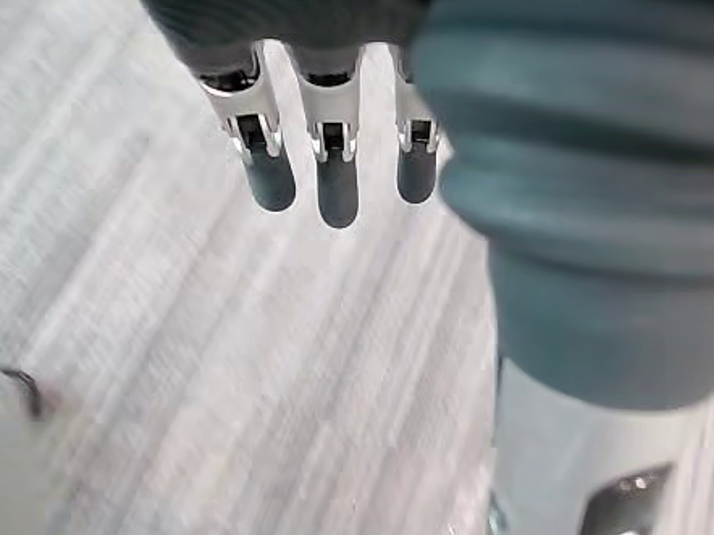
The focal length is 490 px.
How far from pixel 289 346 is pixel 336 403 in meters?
0.09

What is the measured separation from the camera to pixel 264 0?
0.07 metres

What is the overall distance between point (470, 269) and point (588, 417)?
24.97 inches

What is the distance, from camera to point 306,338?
575mm

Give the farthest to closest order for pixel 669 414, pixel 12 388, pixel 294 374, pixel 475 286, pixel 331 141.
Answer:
pixel 475 286
pixel 294 374
pixel 12 388
pixel 331 141
pixel 669 414

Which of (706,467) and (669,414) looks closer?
(669,414)

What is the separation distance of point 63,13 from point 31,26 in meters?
0.04

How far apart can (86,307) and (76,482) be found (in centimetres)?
16.6

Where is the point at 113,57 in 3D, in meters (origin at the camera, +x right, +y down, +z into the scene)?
(-0.261, -0.226, 0.548)

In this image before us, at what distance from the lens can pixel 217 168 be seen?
0.57 m

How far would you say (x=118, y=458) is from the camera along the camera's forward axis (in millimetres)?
487

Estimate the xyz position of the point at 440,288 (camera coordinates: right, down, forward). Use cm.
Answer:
(11.3, 2.9, 65.5)

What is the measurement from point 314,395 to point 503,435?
0.52 meters

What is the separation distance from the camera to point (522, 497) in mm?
67

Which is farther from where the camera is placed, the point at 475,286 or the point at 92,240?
the point at 475,286

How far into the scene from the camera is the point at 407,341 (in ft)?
2.04

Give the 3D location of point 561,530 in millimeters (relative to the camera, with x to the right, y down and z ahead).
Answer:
(28, 36, 66)

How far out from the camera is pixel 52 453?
0.47 meters

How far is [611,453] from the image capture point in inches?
2.33

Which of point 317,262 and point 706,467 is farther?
point 706,467

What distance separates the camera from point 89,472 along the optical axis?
47.6cm

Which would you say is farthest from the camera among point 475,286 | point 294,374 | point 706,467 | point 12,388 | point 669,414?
point 706,467

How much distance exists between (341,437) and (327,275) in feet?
0.63
